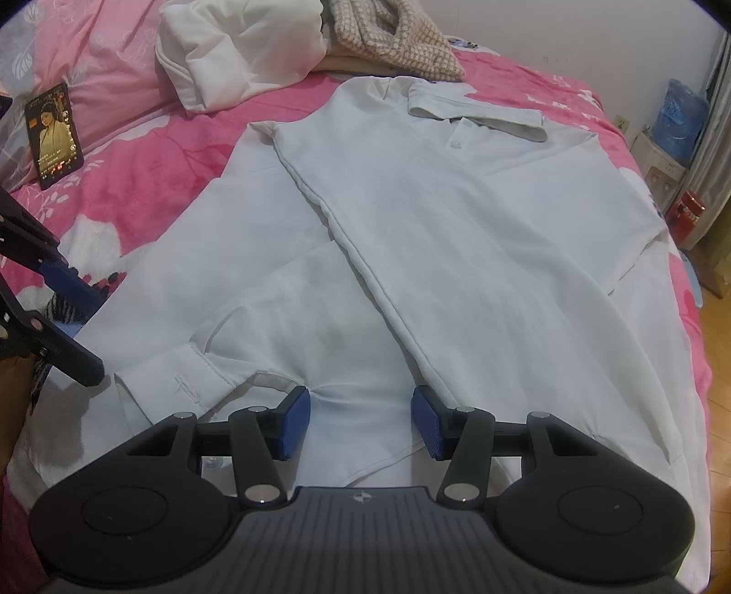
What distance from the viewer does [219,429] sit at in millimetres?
83

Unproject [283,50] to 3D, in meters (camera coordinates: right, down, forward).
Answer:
(-0.107, -0.354, 0.351)

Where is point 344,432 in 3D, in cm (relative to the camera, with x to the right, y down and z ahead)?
(-0.8, 5.2, 14.3)

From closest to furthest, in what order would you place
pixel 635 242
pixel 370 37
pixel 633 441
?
pixel 633 441, pixel 635 242, pixel 370 37

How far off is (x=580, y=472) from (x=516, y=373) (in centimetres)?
10.6

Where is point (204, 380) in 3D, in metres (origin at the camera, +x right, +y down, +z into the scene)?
(-0.076, 0.032, 0.149)

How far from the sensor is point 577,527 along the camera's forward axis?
4.2 centimetres

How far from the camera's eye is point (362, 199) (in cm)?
23.2

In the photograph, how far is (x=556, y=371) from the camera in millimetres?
156

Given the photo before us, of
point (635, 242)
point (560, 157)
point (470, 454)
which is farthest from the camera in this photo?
point (560, 157)

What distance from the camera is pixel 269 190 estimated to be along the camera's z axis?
0.793 feet

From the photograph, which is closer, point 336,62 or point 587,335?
point 587,335

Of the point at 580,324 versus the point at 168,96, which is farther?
the point at 168,96

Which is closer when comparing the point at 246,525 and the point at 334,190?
the point at 246,525

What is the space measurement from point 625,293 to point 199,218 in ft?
0.997

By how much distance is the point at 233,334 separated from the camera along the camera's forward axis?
166mm

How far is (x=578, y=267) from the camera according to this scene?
0.190 meters

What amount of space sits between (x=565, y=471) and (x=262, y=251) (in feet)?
0.642

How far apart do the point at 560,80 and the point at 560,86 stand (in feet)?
0.392

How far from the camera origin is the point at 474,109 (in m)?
0.356

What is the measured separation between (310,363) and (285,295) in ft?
0.139

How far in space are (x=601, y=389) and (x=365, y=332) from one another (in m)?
0.130

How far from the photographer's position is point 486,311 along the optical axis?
0.586ft
